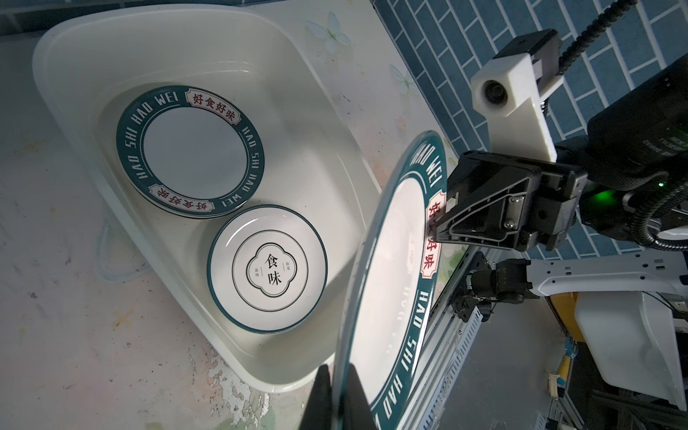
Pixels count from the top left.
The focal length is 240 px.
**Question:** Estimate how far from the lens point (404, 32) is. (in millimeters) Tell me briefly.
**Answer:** The distance from the camera to point (404, 32) is 713 millimeters.

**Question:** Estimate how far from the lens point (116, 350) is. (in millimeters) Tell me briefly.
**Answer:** The distance from the camera to point (116, 350) is 286 millimeters.

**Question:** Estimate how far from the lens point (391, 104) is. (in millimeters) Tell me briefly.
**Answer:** The distance from the camera to point (391, 104) is 623 millimeters.

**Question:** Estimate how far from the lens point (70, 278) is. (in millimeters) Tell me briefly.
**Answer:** The distance from the camera to point (70, 278) is 279 millimeters.

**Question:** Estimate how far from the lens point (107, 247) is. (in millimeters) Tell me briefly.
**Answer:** The distance from the camera to point (107, 247) is 300 millimeters.

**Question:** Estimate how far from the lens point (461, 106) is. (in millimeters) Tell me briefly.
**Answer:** The distance from the camera to point (461, 106) is 716 millimeters.

